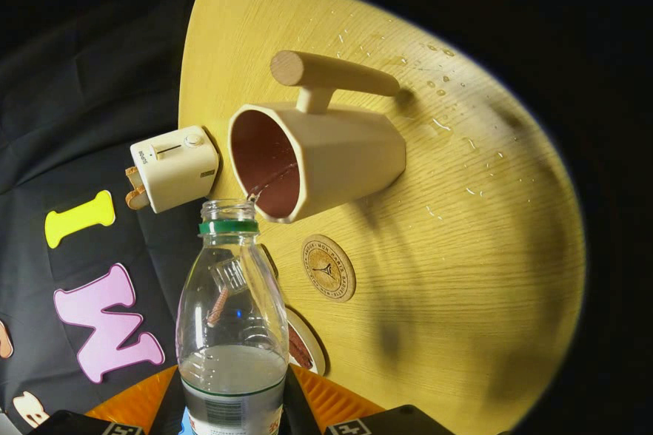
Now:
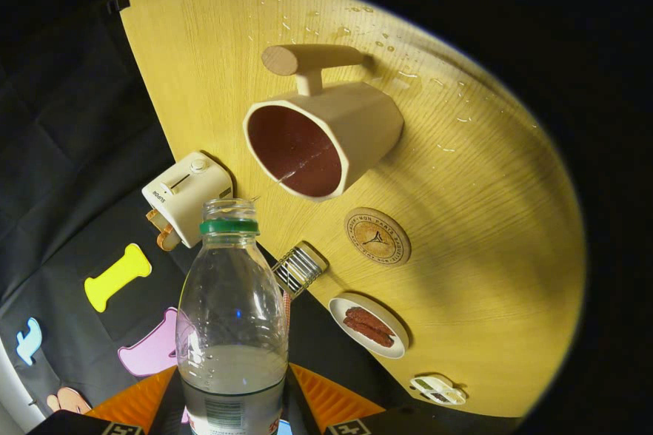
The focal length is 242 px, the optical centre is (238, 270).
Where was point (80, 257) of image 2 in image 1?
[52, 189]
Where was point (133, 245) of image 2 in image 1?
[105, 193]
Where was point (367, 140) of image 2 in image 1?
[347, 176]
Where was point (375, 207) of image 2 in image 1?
[336, 241]
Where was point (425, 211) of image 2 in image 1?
[383, 262]
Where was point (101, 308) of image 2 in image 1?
[53, 244]
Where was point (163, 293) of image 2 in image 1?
[116, 246]
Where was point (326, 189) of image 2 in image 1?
[280, 212]
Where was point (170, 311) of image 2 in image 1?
[117, 267]
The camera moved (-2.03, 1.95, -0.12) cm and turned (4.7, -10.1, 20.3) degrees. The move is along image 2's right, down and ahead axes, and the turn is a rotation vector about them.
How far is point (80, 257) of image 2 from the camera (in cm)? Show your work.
In image 1: (52, 189)
Lens distortion: too large to triangulate
Depth ≈ 82.6 cm
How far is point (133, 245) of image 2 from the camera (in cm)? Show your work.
In image 1: (105, 193)
Lens distortion: too large to triangulate
Depth ≈ 79.0 cm
